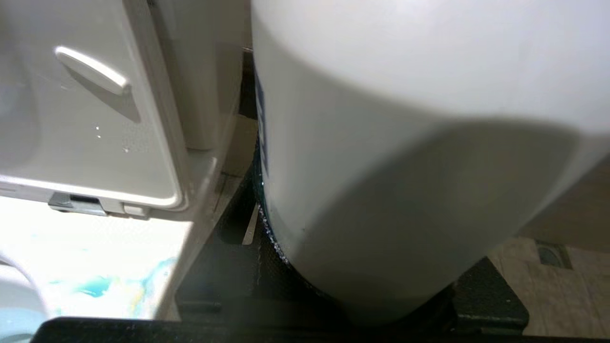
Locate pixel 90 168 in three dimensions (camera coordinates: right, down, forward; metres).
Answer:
(-0.197, -0.004, 0.278)

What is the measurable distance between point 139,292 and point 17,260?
4.89 inches

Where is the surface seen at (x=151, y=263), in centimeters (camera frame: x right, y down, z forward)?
(-16.0, 9.4, 31.7)

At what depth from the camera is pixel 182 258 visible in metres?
0.329

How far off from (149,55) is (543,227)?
3.369 ft

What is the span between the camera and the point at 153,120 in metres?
0.236

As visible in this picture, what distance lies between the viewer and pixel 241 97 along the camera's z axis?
496 millimetres

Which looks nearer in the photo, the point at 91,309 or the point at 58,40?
the point at 58,40

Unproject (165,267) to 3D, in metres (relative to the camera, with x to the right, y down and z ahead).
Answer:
(-0.146, 0.098, 0.317)

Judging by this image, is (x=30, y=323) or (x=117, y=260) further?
(x=30, y=323)

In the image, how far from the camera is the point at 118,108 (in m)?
0.229

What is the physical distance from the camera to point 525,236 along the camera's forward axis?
88.3 cm

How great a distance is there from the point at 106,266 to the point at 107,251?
16mm

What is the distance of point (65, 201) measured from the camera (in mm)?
317

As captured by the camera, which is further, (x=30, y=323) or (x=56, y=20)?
(x=30, y=323)

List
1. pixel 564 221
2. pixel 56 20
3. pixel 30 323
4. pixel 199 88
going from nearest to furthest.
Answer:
pixel 56 20 < pixel 199 88 < pixel 30 323 < pixel 564 221

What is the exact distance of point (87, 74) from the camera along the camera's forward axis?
0.672 feet

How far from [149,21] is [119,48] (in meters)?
0.026

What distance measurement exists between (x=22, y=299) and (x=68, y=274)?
0.482ft

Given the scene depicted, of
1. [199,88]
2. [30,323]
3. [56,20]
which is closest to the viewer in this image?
[56,20]

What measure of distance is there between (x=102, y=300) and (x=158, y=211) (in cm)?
9.8

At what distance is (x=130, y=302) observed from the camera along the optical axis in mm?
297

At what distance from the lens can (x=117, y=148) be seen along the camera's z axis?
25.9 cm
